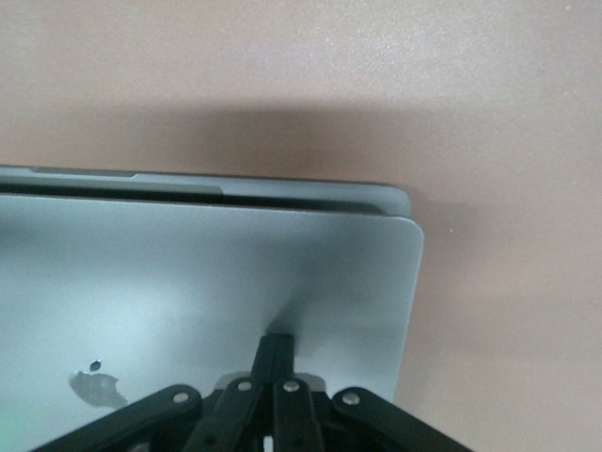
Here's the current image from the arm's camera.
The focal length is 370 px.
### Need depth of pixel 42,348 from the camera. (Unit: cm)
Estimated at 17.5 cm.

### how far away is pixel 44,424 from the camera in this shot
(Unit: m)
It's roughly 0.192 m from the lens.

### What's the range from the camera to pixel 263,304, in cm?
15.6 cm.

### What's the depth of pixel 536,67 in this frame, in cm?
The depth is 14.1 cm.

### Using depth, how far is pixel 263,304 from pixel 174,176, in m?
0.070 m

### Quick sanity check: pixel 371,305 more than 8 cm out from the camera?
yes

